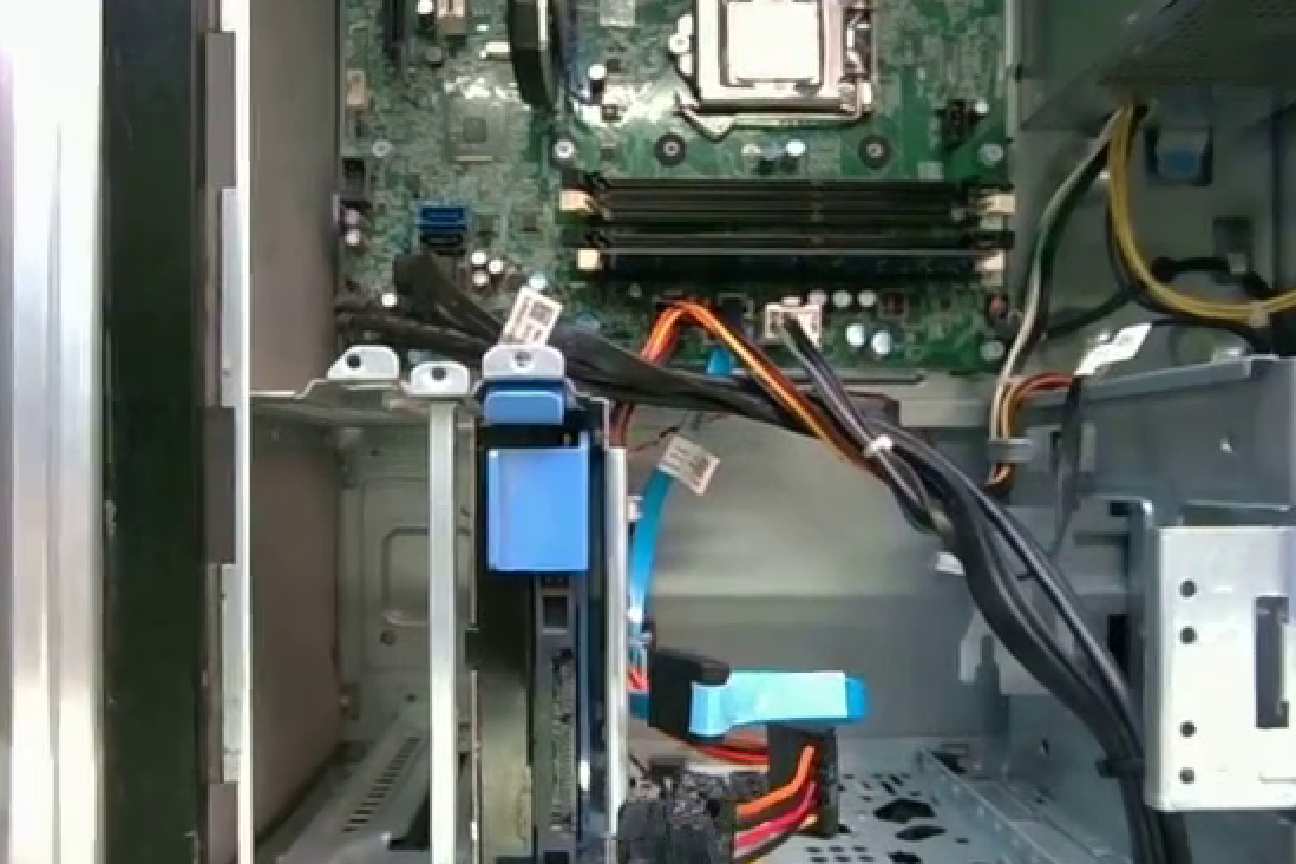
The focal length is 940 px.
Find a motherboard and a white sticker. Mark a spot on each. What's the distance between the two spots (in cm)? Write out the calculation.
Motherboard: pixel (626, 107), depth ≈ 34.2 cm
White sticker: pixel (690, 463), depth ≈ 30.8 cm
Gap across the image ≈ 13.3 cm
Depth gap = 34.2 − 30.8 = 3.4 cm
Total distance = √(gap across the image² + depth gap²) = √(13.3² + 3.4²) = 13.7 cm
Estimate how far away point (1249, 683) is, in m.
0.199
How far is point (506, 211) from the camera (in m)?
0.340
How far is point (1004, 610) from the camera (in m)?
0.242
